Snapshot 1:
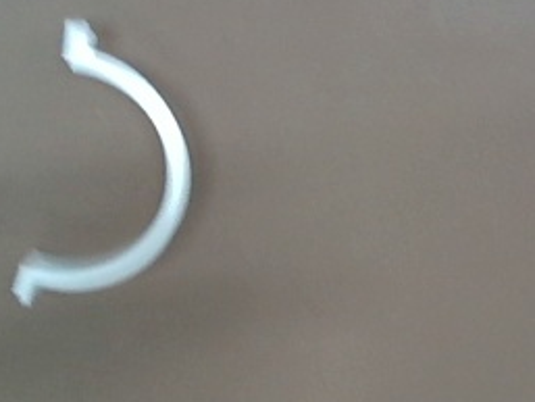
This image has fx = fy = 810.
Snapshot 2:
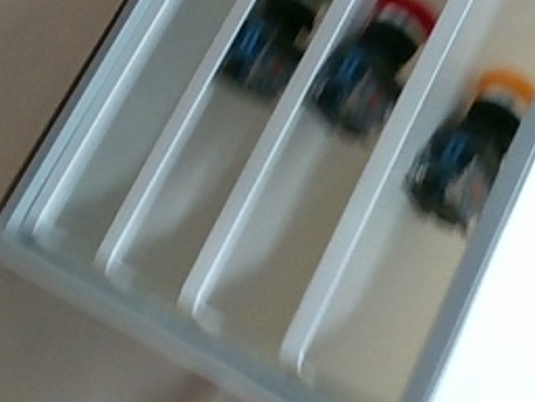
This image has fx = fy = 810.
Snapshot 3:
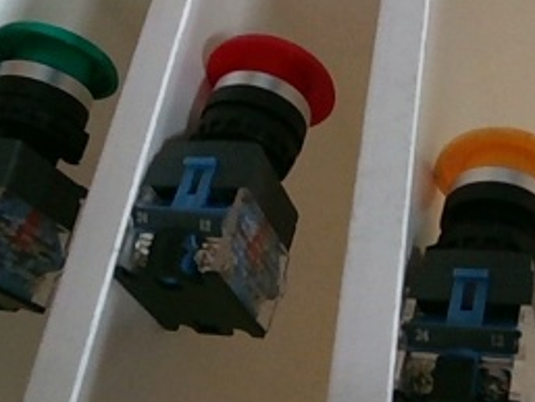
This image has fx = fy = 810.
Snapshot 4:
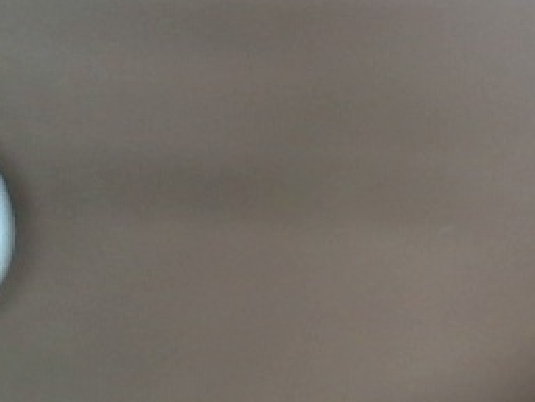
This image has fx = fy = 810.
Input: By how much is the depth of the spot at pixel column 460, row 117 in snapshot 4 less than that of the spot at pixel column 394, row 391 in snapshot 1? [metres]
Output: 0.184 meters
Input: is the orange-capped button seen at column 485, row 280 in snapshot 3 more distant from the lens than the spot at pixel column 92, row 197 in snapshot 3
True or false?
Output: false
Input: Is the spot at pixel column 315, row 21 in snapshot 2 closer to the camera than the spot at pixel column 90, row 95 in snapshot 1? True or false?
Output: true
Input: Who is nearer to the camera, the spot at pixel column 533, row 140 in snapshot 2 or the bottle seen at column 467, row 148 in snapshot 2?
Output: the spot at pixel column 533, row 140 in snapshot 2
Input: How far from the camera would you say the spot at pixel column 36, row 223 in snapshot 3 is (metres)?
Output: about 0.223 meters
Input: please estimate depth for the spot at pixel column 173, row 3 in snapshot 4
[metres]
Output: about 0.433 meters
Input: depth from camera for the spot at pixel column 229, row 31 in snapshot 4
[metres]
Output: about 0.432 meters
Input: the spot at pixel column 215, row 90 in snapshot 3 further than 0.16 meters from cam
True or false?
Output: true
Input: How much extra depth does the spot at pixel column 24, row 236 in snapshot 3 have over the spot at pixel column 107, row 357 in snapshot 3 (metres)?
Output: about 0.039 meters
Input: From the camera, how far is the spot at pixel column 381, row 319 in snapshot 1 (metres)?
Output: about 0.590 meters
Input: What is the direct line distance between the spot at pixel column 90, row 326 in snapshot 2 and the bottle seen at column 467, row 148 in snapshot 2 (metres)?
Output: about 0.304 meters
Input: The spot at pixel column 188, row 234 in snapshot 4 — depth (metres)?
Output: about 0.478 meters
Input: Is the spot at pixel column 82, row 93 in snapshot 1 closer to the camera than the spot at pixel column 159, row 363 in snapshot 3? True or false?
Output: false
